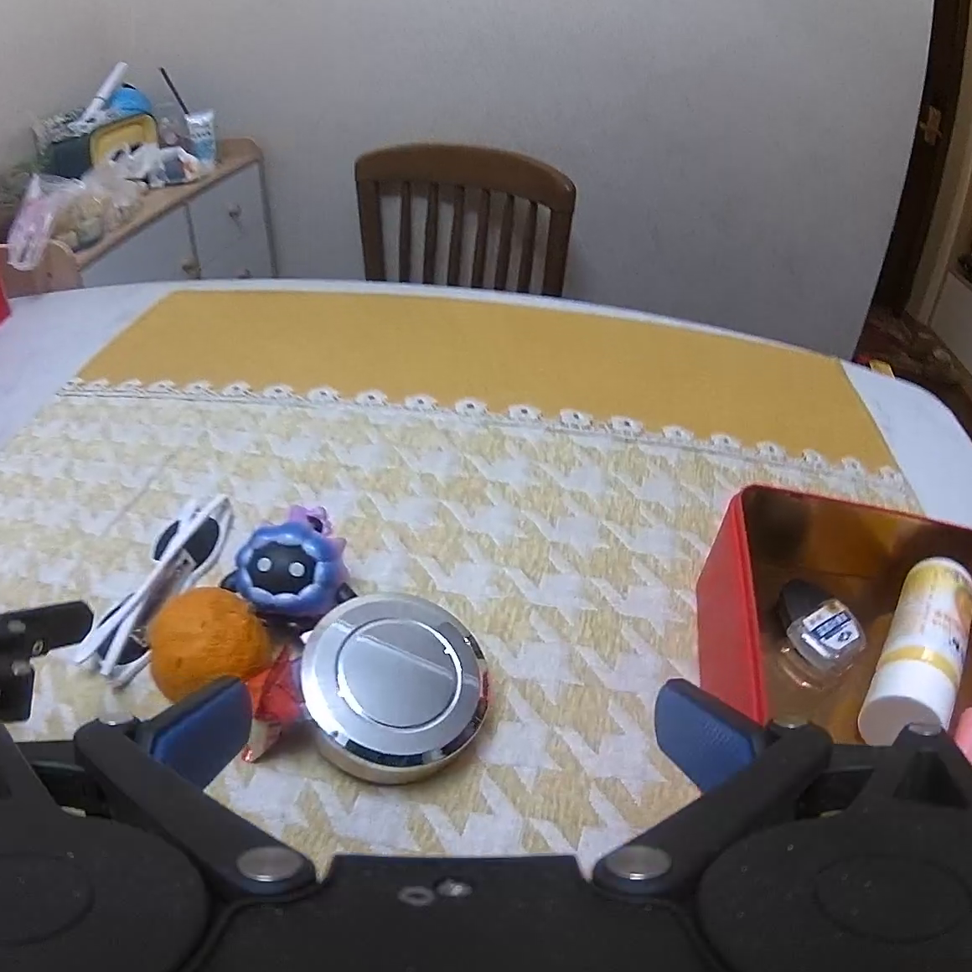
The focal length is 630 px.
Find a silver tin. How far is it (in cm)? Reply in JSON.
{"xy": [396, 685], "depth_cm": 23.0}
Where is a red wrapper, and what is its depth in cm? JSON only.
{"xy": [273, 696], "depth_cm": 21.9}
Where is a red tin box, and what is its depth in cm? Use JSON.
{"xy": [726, 612], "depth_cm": 24.7}
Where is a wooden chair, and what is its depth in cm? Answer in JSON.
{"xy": [467, 167], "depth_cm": 94.8}
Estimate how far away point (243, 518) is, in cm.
34.0
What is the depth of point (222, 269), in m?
0.987
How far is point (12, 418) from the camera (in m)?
0.426
